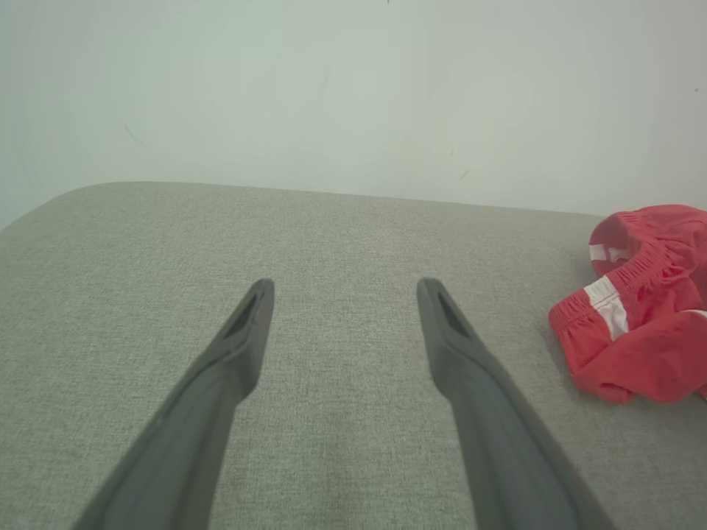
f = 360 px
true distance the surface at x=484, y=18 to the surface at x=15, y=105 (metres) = 0.76
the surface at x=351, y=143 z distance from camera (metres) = 0.63
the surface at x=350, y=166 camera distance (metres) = 0.65
